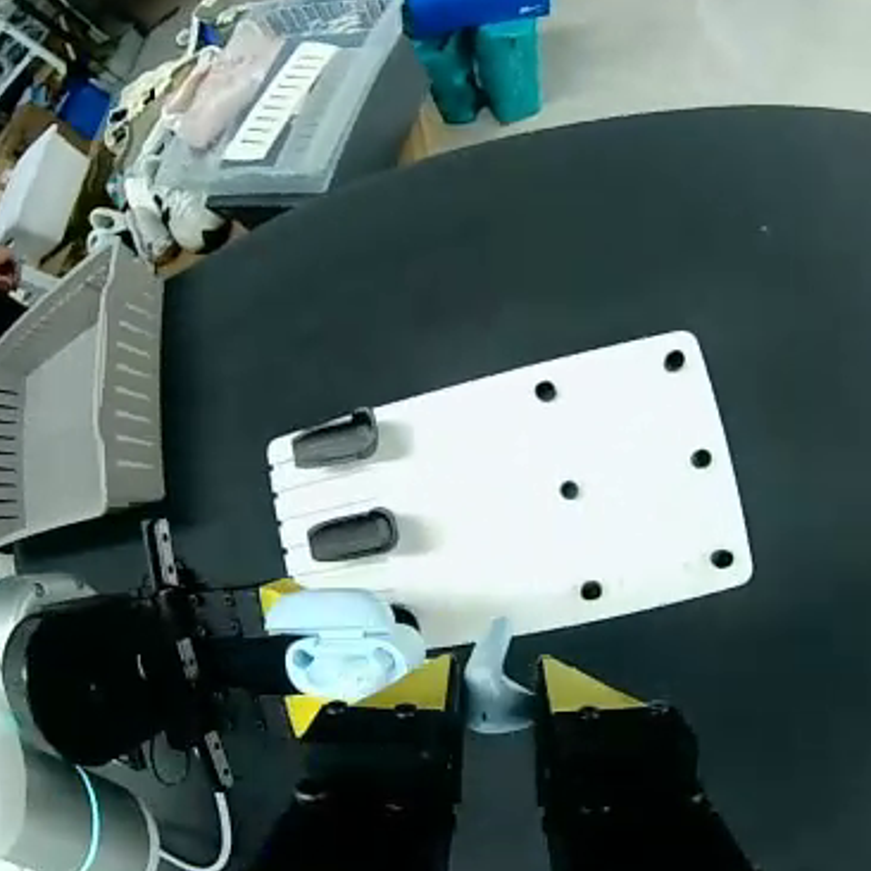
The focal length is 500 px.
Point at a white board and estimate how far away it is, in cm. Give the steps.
Pixel: (529, 493)
Edges: (477, 381), (538, 631)
Apparent span = √((538 - 477)² + (631 - 381)²) = 257 px
True span ≈ 15.8 cm
Distance from the camera = focal length · true span / apparent span = 500 · 15.8 / 257 = 30.7 cm
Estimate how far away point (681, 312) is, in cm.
29.5
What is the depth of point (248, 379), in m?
0.35
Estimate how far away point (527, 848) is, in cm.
29.0
